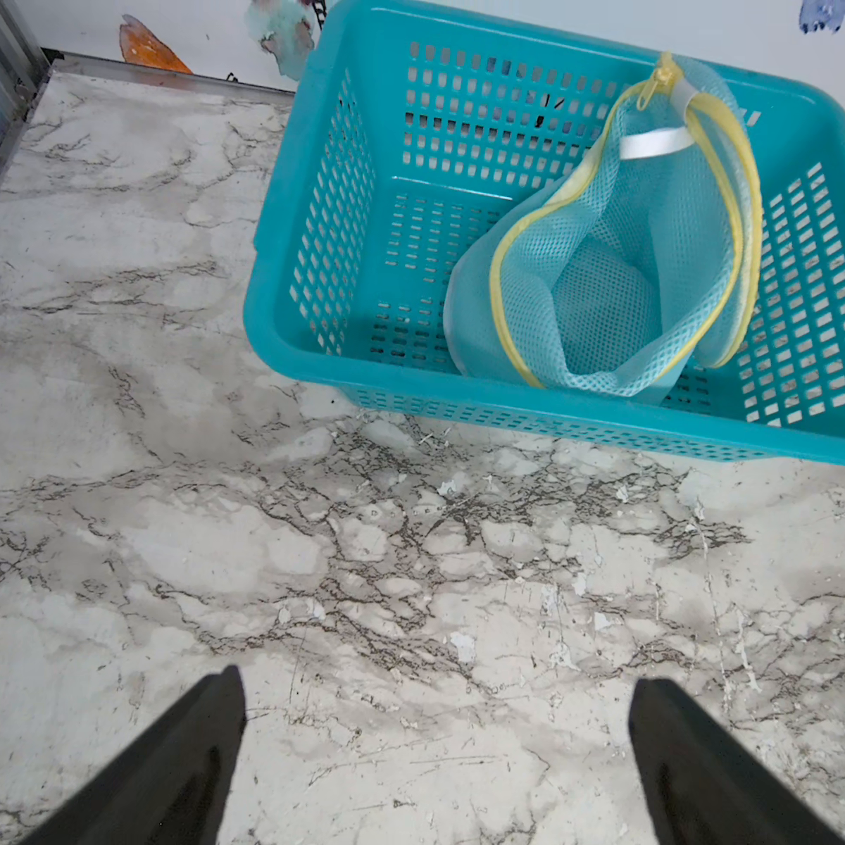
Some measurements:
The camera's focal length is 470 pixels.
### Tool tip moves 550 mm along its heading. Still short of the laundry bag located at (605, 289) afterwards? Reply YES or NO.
NO

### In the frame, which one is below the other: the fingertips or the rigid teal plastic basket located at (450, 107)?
In the frame, the fingertips are below the rigid teal plastic basket located at (450, 107).

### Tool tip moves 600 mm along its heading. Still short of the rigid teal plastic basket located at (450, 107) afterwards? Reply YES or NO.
NO

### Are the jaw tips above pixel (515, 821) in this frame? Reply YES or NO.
YES.

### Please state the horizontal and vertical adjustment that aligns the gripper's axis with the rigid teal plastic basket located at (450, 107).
In the gripper frame, pointing the fingers straight at the rigid teal plastic basket located at (450, 107) calls for a shift of 0.4 in to the right and 5.1 in up.

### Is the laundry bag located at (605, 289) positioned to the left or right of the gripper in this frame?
Right for the laundry bag located at (605, 289).

